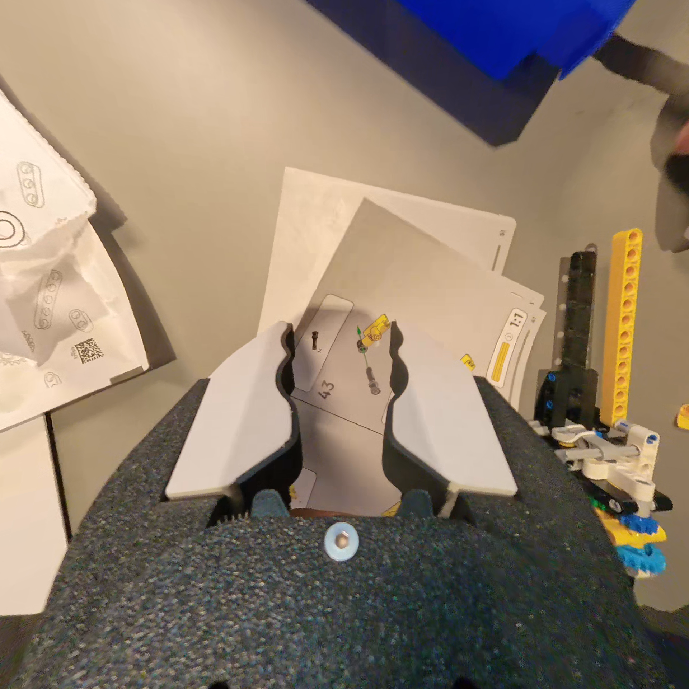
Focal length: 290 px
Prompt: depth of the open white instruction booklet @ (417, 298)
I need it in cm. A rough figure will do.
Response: About 16 centimetres.

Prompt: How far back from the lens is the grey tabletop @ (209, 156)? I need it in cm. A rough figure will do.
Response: About 14 centimetres.

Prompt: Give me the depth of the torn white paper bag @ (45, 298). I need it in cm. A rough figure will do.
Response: About 15 centimetres.

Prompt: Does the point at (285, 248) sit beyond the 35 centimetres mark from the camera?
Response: No.

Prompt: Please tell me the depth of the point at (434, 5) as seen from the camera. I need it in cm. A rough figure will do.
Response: About 13 centimetres.

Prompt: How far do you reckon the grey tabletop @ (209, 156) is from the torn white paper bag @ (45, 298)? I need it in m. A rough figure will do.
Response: About 0.11 metres.

